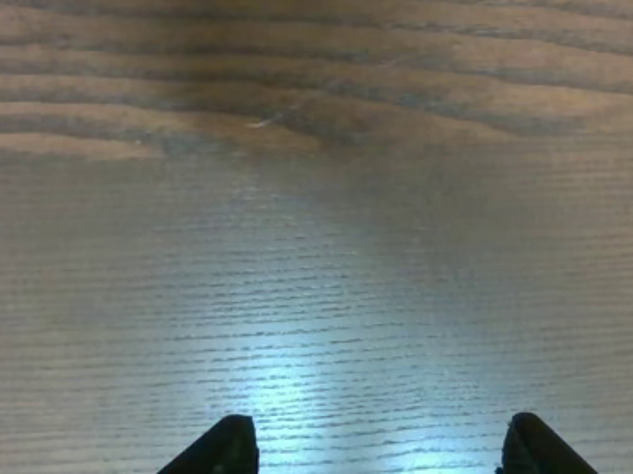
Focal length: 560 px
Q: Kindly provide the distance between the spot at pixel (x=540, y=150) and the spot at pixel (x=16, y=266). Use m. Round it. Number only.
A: 0.21
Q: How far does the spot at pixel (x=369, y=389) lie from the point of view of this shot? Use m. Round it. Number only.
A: 0.23
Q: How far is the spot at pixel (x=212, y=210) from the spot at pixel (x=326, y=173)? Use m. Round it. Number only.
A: 0.05
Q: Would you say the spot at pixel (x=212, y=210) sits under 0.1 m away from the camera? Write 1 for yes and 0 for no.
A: 0
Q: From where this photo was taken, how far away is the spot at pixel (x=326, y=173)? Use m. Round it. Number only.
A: 0.22
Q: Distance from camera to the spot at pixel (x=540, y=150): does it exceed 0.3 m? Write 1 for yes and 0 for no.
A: 0
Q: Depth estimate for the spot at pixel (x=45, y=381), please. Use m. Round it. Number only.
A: 0.23
